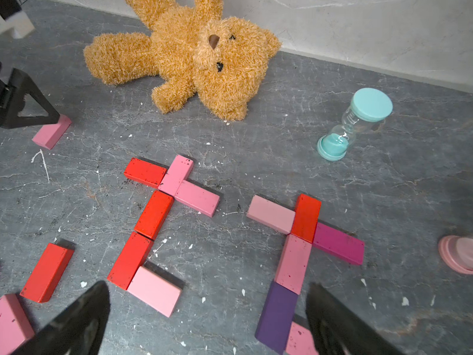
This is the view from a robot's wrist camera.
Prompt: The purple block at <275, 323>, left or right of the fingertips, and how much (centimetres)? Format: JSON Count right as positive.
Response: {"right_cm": 7.2}

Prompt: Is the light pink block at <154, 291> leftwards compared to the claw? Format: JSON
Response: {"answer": true}

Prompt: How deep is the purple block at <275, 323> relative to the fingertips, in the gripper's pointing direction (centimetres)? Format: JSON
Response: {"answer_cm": 6.9}

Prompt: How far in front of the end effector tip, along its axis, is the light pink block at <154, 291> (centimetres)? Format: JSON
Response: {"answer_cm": 9.4}

